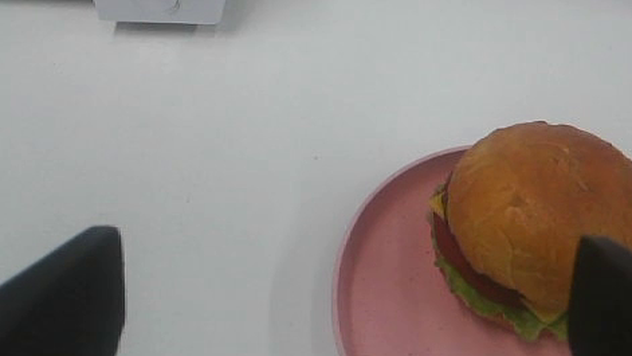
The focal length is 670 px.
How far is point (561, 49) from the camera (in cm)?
51.4
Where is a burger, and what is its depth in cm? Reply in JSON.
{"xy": [545, 222], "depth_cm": 29.1}
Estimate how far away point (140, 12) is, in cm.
49.8
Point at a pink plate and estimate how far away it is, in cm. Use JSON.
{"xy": [395, 343], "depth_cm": 33.8}
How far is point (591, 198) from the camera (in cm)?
29.1
